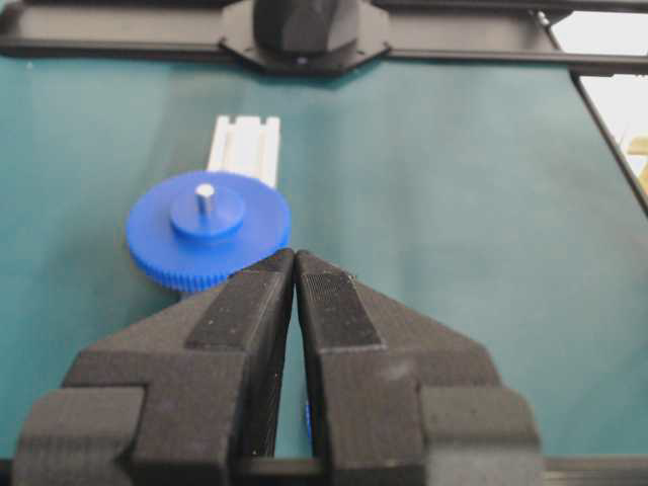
Camera-to-spot at pixel (446, 44) range, in millimetres? Roughly is fine. Just the number. -> 878
Is the gap between the camera and the larger gear at (208, 237) smaller than 600 millimeters? Reply YES or NO. -> YES.
depth from camera for the spot at pixel (496, 83)
Give it in millimetres. Roughly is fine. Just the number. -> 839
The spot at pixel (38, 308) closer than 300 millimeters to the lens? Reply YES or NO. -> NO.
How far is it from the larger gear at (208, 237) over to the spot at pixel (348, 187), in millimetres? Roughly is fine. Just the number. -> 234
From this vantage point, how far off is the spot at pixel (612, 376), in millimetres? Roughly is fine. Just the number. -> 441
